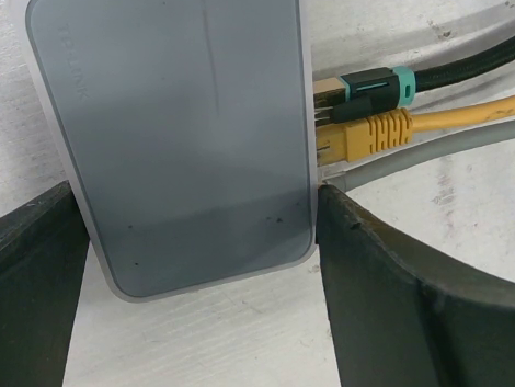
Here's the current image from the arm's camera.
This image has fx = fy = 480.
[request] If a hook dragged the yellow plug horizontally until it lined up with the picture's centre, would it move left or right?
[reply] left
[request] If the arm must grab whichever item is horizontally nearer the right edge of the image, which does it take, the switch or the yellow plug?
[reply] the yellow plug
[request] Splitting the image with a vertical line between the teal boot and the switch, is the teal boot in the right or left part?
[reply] right
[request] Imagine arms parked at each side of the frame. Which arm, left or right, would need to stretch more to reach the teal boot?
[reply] left
